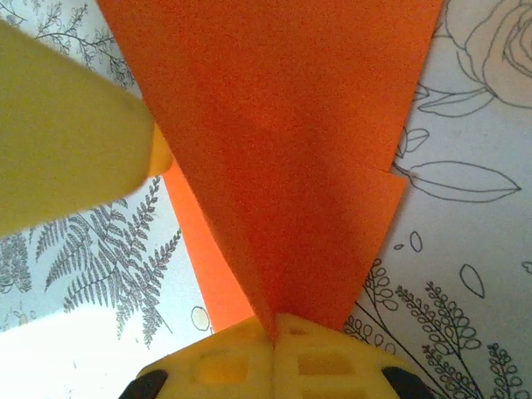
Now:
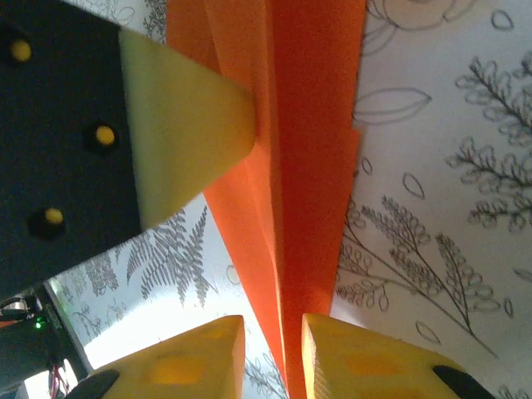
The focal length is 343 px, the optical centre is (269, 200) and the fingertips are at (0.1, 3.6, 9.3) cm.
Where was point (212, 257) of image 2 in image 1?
[174, 290]
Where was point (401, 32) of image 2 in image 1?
[499, 104]
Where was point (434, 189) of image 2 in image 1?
[500, 292]
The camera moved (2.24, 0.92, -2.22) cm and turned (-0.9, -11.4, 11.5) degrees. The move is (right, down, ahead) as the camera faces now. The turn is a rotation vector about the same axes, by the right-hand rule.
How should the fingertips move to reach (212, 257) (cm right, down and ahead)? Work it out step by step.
Match in image 1: (174, 290)
Lens distortion: small
With the camera's turn undone = (174, 290) rotated by (0.9, 11.4, -11.5) degrees = (263, 292)
Disparity in x = 263 - 212 = 51 px
Pixels from centre = 263 - 269 = -6 px
Depth = (focal length × move right - pixels from centre × move ahead) / disparity = (343 × 2.24 - (-6) × (-2.22)) / 51 = (768.32 - 13.32) / 51 = 755 / 51 = 14.8 cm
Right of the camera = (x - centre x) × depth / focal length = (212 - 269) × 14.8 / 343 = -2.5 cm
Down from the camera = (y - centre y) × depth / focal length = (257 - 200) × 14.8 / 343 = 2.5 cm
From the fingertips = (right, down, depth) - fingertips = (-2.5, 2.5, 14.8) - (0.1, 3.6, 9.3) = (-2.6, -1.1, 5.5) cm
Would the fingertips close on that exact spot? no
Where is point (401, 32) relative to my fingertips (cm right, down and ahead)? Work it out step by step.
Match in image 1: (499, 104)
Lens distortion: small
With the camera's turn undone = (499, 104) rotated by (0.9, 11.4, -11.5) degrees = (585, 22)
Disparity in x = 585 - 401 = 184 px
Pixels from centre = 585 - 269 = 316 px
Depth = (focal length × move right - pixels from centre × move ahead) / disparity = (343 × 2.24 - 316 × (-2.22)) / 184 = (768.32 - (-701.52)) / 184 = 1469.84 / 184 = 8.0 cm
Right of the camera = (x - centre x) × depth / focal length = (401 - 269) × 8.0 / 343 = 3.1 cm
Down from the camera = (y - centre y) × depth / focal length = (32 - 200) × 8.0 / 343 = -3.9 cm
From the fingertips = (right, down, depth) - fingertips = (3.1, -3.9, 8.0) - (0.1, 3.6, 9.3) = (3.0, -7.5, -1.3) cm
Would the fingertips close on that exact spot? no
